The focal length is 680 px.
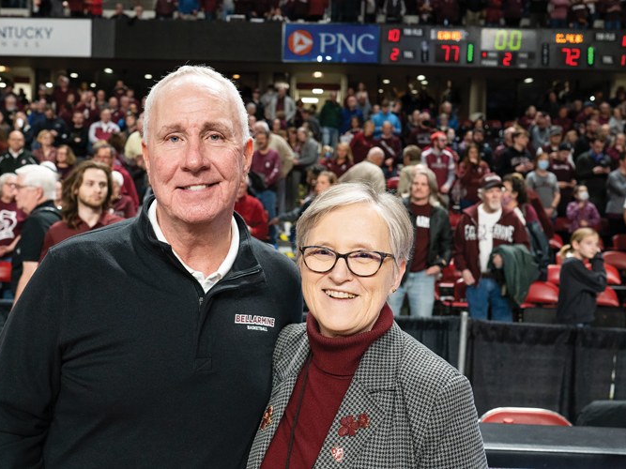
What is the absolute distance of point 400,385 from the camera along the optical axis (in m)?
1.54

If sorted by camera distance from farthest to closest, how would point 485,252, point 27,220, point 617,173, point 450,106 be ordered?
point 450,106 > point 617,173 > point 485,252 > point 27,220

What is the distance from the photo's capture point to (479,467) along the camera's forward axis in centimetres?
148

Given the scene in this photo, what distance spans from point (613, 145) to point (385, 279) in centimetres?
1188

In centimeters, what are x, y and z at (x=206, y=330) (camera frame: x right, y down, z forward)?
(-25, 23, 160)

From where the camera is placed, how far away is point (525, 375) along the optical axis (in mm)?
5053

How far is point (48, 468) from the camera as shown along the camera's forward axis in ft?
5.13

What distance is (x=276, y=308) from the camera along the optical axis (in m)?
1.80

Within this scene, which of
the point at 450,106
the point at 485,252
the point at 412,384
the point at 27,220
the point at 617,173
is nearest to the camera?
the point at 412,384

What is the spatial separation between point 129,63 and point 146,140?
18.1 meters

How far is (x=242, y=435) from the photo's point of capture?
5.35 ft

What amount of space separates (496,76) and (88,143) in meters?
12.2

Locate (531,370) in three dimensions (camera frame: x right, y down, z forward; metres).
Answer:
(1.63, 1.02, 5.05)

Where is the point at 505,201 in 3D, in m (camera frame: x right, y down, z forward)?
(2.09, -0.36, 7.35)

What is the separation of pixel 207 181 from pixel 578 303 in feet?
17.0

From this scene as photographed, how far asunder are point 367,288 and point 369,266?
0.05m

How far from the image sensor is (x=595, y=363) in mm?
5007

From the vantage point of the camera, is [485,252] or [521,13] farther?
[521,13]

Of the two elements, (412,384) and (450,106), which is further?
(450,106)

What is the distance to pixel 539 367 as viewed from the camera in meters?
5.04

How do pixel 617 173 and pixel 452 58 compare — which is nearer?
pixel 617 173

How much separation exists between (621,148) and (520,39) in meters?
5.05

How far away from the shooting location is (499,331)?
506 centimetres
